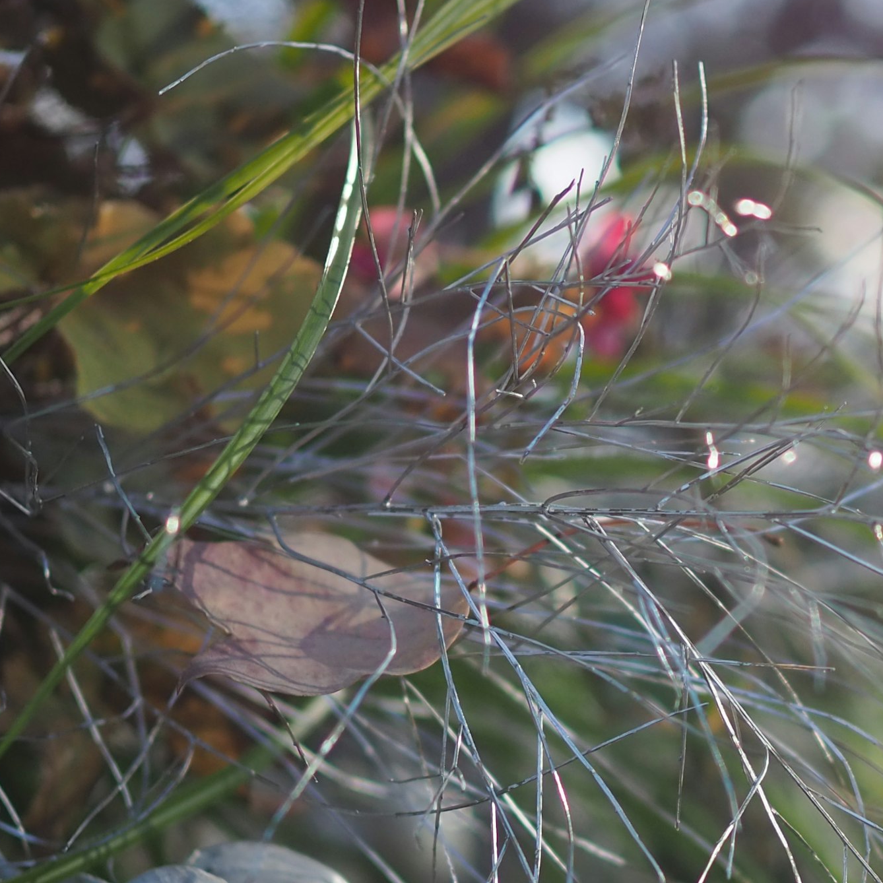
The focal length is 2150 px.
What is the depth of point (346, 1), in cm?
29.7
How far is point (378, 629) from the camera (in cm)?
22.7
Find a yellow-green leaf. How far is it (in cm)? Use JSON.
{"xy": [150, 304], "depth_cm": 25.6}
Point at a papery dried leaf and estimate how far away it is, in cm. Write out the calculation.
Position in the image: (315, 613)
Endpoints: (175, 588), (464, 628)
Span in pixels = √((464 − 175)² + (628 − 588)²) = 292 px
Actual span ≈ 3.1 cm
Distance from the camera = focal length × actual span / span in pixels = 2150 × 3.1 / 292 = 22.8 cm
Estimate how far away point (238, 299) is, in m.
0.258
